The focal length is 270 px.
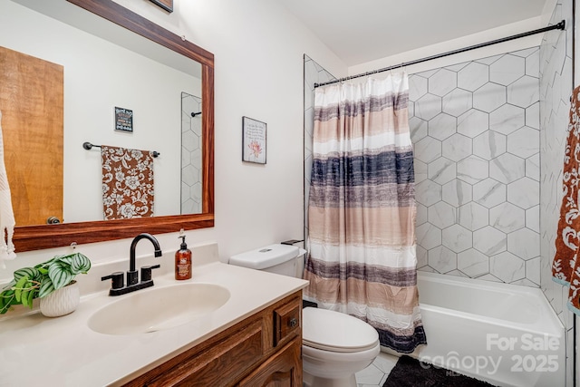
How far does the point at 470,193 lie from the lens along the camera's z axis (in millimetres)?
2316

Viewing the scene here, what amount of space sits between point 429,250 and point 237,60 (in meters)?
2.21

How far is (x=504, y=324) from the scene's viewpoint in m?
1.60

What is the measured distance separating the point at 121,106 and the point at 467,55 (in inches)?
104

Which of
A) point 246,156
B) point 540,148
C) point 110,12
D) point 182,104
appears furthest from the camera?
point 540,148

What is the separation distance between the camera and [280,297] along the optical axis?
95cm

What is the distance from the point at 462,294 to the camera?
7.37ft

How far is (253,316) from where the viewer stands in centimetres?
85

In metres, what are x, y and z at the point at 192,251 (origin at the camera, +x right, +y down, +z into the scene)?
(-0.45, 0.27, 1.26)

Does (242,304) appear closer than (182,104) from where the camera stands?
Yes

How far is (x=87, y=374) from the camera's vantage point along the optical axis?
1.75 feet

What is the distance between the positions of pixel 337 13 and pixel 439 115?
1245 millimetres

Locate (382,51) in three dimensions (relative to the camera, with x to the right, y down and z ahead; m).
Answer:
(0.88, -1.35, 2.59)

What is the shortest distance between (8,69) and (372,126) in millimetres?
1778

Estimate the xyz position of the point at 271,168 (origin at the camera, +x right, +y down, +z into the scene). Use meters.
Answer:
(-0.12, -0.17, 1.82)

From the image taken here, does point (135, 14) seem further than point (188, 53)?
No

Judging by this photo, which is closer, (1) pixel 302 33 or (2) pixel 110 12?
(2) pixel 110 12

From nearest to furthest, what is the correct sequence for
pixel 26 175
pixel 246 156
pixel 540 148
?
pixel 26 175 → pixel 246 156 → pixel 540 148

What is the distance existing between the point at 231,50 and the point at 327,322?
5.20 feet

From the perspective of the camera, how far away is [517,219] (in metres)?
2.15

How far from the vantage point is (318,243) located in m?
2.08

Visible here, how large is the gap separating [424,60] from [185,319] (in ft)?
6.74

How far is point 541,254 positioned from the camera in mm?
2025
